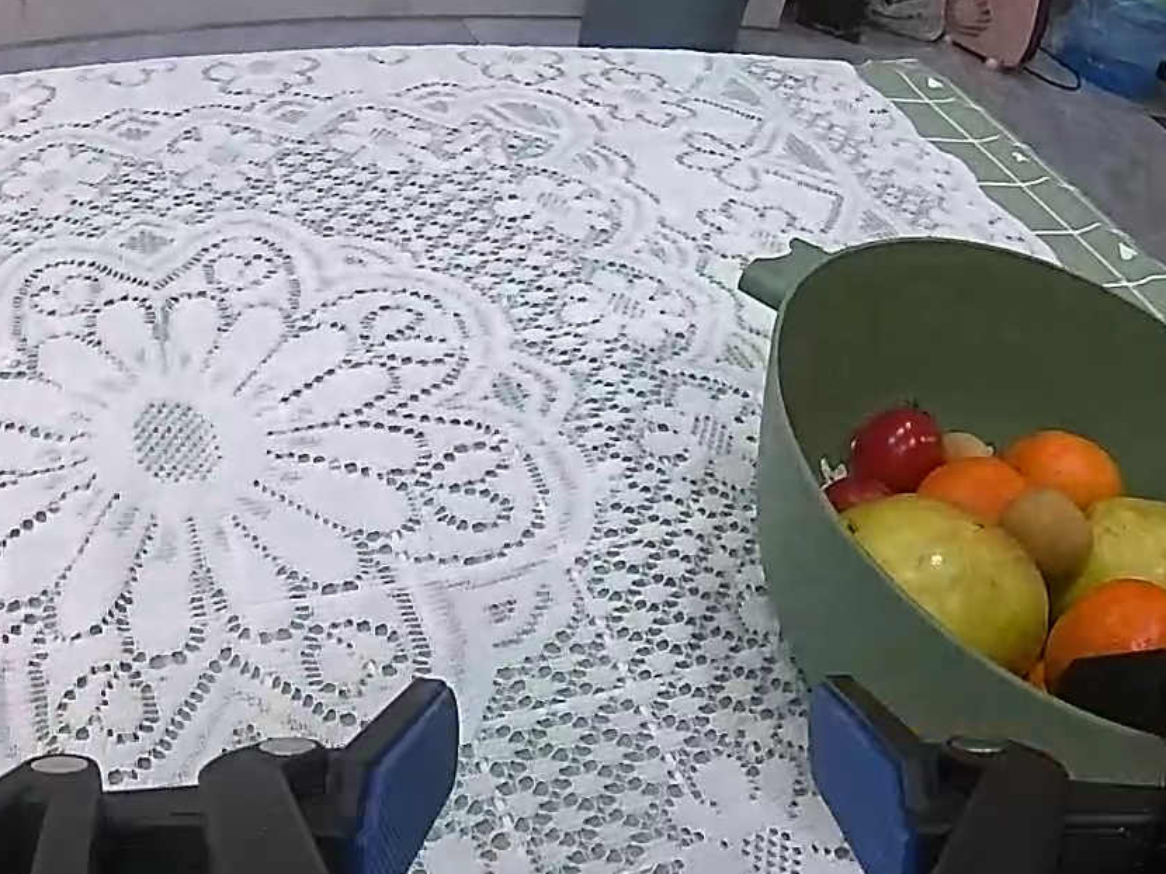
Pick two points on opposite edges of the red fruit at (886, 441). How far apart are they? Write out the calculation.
Real size ≈ 2.9 cm
Edges: (858, 430), (938, 464)
Size in pixels = √((938 - 858)² + (464 - 430)²) = 87 px
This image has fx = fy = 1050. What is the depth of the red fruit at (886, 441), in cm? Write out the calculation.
Distance from the camera = focal length × real size / size in pixels = 1050 × 2.9 / 87 = 35.0 cm
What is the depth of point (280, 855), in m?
0.081
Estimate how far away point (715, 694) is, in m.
0.289
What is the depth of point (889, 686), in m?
0.236
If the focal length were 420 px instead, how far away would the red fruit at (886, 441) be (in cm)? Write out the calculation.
Distance from the camera = focal length × real size / size in pixels = 420 × 2.9 / 87 = 14.0 cm
